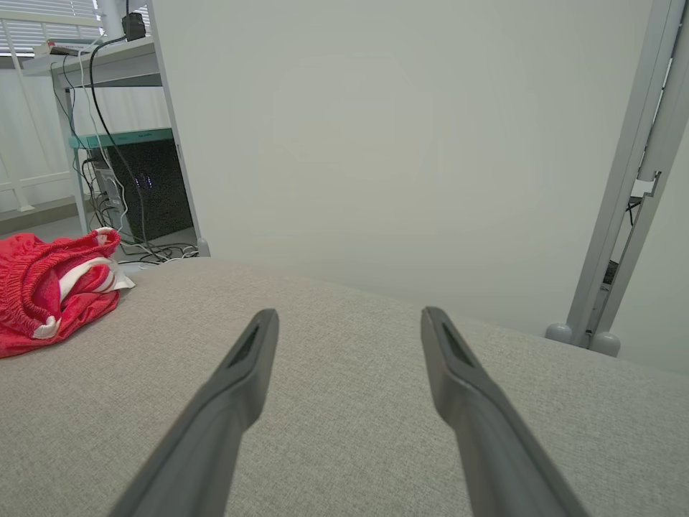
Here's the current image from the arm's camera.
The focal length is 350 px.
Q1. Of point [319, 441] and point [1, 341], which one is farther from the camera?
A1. point [1, 341]

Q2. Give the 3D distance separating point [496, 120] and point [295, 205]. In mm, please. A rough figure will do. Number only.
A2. 457

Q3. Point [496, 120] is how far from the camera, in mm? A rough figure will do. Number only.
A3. 566

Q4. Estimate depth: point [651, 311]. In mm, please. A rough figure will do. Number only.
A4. 534

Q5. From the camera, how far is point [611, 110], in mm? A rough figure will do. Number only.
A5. 487

